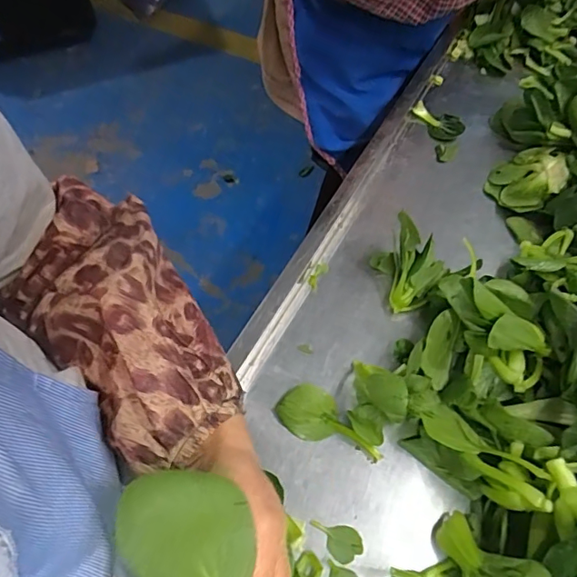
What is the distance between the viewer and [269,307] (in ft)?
1.578

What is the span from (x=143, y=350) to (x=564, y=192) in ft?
1.465

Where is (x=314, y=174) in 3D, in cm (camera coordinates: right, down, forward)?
(8.6, -37.4, 168.5)

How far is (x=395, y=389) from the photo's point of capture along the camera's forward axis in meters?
0.398

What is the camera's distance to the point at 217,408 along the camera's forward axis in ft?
0.983

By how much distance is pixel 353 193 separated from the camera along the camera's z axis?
0.565 meters

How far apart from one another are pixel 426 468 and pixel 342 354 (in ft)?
0.390

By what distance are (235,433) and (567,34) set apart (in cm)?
75.1

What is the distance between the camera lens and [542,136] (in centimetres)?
57.8

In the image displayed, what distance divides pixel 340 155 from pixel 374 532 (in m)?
0.500

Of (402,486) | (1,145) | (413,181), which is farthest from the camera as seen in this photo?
(413,181)

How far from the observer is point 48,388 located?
259 mm

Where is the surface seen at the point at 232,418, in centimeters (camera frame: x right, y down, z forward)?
(-3.3, 7.7, 30.4)

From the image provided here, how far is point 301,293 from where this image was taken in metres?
0.515

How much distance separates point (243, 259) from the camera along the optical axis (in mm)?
1561

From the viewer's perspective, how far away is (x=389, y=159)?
23.46 inches

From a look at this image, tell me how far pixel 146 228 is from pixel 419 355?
246 mm

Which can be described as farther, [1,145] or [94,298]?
[94,298]

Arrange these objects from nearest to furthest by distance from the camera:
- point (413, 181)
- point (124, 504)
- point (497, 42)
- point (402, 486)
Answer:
point (124, 504), point (402, 486), point (413, 181), point (497, 42)

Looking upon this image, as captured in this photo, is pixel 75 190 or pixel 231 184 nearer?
pixel 75 190

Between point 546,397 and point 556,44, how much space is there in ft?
1.759

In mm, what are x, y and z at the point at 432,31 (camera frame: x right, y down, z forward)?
(176, -315, 625)
